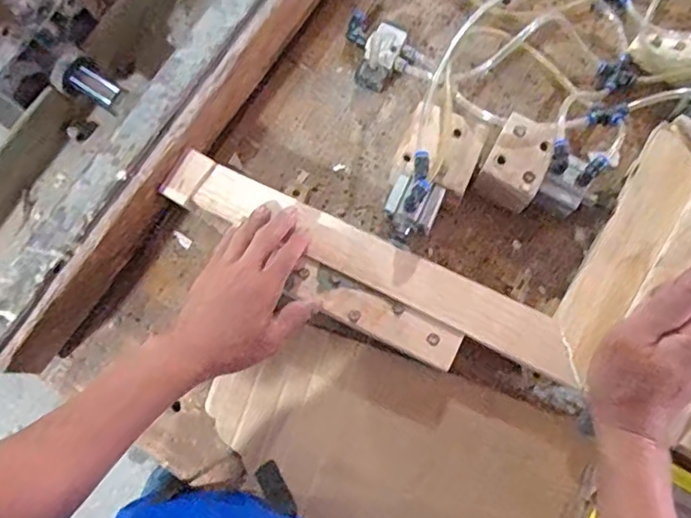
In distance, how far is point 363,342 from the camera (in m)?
0.633

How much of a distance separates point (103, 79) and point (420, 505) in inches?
23.96

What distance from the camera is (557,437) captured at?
0.609 m

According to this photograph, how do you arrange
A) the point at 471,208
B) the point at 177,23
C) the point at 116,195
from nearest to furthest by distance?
the point at 116,195 < the point at 471,208 < the point at 177,23

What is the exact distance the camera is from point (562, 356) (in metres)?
0.591

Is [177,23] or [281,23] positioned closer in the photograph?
[281,23]

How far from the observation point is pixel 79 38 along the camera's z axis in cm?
65.1

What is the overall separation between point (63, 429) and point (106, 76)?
17.08 inches

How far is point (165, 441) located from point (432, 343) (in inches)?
12.05

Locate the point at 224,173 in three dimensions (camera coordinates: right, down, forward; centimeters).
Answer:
(-12.9, -9.1, 62.8)

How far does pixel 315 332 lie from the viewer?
63.1cm

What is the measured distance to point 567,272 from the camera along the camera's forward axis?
2.122 ft

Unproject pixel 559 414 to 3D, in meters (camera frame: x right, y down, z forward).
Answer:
(0.230, 0.168, 0.618)

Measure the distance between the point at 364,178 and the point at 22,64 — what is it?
1.251 ft

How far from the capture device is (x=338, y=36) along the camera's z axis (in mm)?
704

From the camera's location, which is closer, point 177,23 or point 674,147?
point 674,147

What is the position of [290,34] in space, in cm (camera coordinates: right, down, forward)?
(-6.4, -26.3, 68.3)

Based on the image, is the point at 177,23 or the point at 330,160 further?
the point at 177,23

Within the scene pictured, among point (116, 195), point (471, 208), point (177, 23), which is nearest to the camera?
point (116, 195)

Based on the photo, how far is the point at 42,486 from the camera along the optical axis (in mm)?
444

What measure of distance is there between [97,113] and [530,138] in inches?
20.14

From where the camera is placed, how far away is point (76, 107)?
69.4cm

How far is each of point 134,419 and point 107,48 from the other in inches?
17.26
